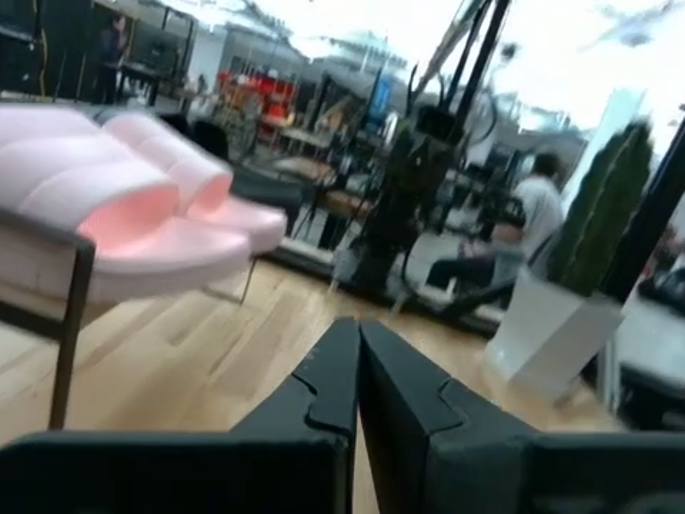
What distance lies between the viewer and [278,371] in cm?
47.8

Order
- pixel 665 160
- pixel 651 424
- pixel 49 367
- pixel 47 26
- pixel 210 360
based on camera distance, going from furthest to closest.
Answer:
pixel 47 26 → pixel 651 424 → pixel 665 160 → pixel 210 360 → pixel 49 367

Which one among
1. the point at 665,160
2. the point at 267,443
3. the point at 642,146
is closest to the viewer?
the point at 267,443

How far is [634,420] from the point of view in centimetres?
78.0

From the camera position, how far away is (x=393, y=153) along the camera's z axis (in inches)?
25.47

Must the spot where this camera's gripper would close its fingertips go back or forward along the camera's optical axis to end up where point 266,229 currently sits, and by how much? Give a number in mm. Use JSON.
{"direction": "forward", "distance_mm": 183}

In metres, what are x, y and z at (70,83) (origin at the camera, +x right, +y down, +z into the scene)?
(-2.733, -1.743, 4.509)

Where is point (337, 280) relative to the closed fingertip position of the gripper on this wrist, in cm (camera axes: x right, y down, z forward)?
(-1.5, 1.9, 66.3)

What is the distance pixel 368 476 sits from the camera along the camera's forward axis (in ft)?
1.217

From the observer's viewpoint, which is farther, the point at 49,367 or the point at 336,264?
the point at 336,264

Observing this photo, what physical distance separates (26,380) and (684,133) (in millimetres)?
847

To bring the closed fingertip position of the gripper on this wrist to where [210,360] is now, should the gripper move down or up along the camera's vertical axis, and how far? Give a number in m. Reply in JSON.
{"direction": "down", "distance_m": 0.084}

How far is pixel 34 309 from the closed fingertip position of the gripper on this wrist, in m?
0.143

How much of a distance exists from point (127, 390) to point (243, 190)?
192 millimetres

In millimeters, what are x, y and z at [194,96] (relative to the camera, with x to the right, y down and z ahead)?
(-1648, -1787, 5081)

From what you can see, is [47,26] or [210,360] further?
[47,26]

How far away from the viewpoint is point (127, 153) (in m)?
0.243

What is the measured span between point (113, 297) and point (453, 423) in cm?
16.7

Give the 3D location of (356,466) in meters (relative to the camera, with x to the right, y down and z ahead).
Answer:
(0.011, 0.172, 0.378)

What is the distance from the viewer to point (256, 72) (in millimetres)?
4862

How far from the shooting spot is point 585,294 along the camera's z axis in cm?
63.5

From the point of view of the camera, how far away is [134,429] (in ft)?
1.104

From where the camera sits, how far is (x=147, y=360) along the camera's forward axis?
16.51 inches

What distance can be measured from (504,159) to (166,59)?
5.334 meters

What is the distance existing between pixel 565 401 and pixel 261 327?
0.432 m

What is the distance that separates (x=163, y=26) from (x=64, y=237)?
5660mm

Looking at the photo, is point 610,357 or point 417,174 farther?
point 610,357
